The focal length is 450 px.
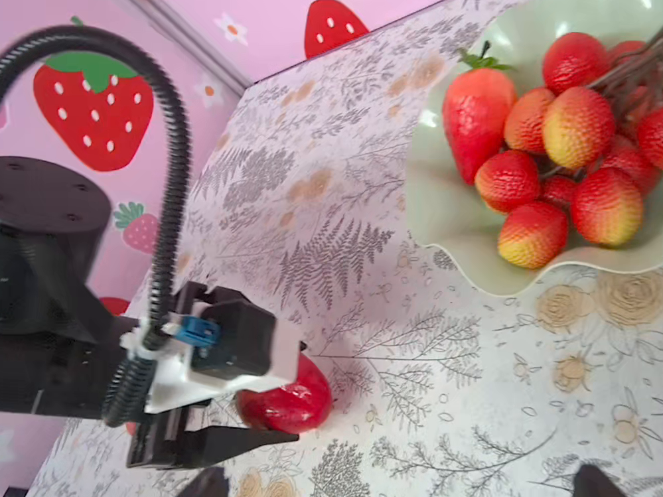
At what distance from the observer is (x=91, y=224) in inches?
8.47

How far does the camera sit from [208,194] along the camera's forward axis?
2.498ft

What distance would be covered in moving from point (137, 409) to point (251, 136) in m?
0.565

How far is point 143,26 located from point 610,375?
0.890 m

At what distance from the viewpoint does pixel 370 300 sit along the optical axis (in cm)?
38.3

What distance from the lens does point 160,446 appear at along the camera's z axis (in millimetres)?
274

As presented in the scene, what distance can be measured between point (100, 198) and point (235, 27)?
0.677 meters

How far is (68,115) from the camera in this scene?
776 millimetres

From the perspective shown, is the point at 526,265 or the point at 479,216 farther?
the point at 479,216

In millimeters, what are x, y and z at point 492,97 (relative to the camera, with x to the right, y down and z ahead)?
(105, -92, 274)

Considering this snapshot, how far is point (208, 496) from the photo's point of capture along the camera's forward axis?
0.091m

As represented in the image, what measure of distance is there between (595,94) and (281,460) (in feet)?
1.092

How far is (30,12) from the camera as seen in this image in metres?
0.745

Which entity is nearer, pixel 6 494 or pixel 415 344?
pixel 415 344

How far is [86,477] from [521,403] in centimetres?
55.7

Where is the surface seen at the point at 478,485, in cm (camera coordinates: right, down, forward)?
(8.5, 12.7, 24.8)

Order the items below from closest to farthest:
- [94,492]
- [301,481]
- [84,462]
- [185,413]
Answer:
[185,413] → [301,481] → [94,492] → [84,462]

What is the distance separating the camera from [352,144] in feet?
1.708

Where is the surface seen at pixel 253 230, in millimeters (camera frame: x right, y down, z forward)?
(-93, -22, 592)

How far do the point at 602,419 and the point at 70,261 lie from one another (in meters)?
0.265

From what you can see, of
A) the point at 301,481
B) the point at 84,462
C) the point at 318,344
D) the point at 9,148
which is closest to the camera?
the point at 301,481

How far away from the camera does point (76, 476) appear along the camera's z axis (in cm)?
61.8

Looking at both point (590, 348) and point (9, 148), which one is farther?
point (9, 148)
